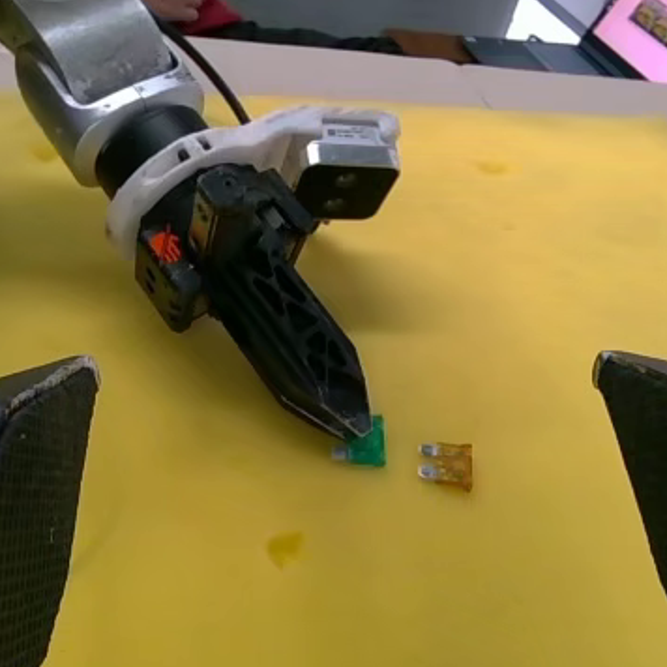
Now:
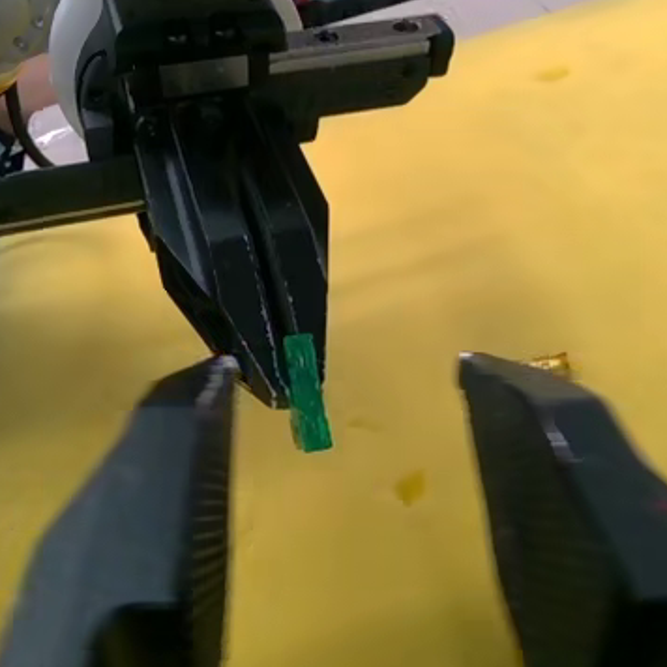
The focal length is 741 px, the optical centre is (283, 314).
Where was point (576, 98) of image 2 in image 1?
[508, 196]
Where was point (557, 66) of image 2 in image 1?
[495, 160]
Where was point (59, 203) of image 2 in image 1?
moved
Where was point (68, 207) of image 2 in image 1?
moved
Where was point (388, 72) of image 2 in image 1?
moved
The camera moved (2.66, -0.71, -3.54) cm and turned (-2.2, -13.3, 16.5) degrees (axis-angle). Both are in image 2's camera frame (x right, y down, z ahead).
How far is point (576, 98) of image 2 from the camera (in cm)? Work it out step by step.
Same point in image 1: (508, 196)
Lens distortion: small
Without the rotation = (508, 196) rotated by (2.2, 13.3, -16.5) degrees = (660, 61)
Shift in x = 660 - 576 = 84 px
Pixels from centre = 660 - 283 = 377 px
Depth = (focal length * move right - pixels from centre * move ahead) / shift = (741 * 2.66 - 377 * (-3.54)) / 84 = (1971.06 - (-1334.58)) / 84 = 3305.64 / 84 = 39.4 cm
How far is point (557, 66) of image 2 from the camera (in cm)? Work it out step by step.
Same point in image 1: (495, 160)
Lens distortion: small
Without the rotation = (495, 160) rotated by (2.2, 13.3, -16.5) degrees = (634, 28)
Shift in x = 634 - 557 = 77 px
Pixels from centre = 634 - 283 = 351 px
Depth = (focal length * move right - pixels from centre * move ahead) / shift = (741 * 2.66 - 351 * (-3.54)) / 77 = (1971.06 - (-1242.54)) / 77 = 3213.6 / 77 = 41.7 cm
